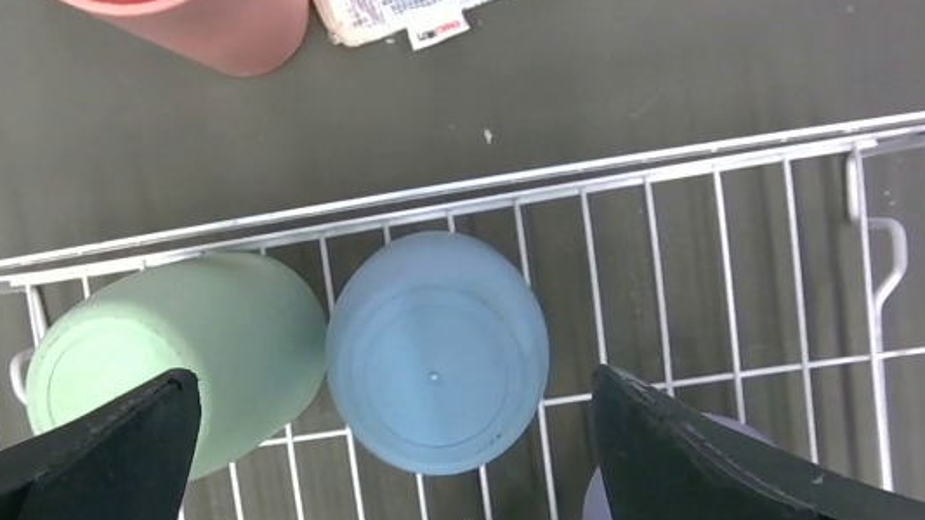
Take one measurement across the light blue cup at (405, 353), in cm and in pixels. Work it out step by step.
Actual size ≈ 5.7 cm
Endpoints: (327, 353), (549, 353)
Size in pixels = 549 − 327 = 222 px
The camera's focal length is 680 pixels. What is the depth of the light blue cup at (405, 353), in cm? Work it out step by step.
Depth = focal length × actual size / size in pixels = 680 × 5.7 / 222 = 17.5 cm
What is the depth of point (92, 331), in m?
0.18
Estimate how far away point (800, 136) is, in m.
0.28
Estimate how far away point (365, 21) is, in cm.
30.3
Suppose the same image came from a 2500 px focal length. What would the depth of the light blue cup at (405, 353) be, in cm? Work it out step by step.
Depth = focal length × actual size / size in pixels = 2500 × 5.7 / 222 = 64.2 cm
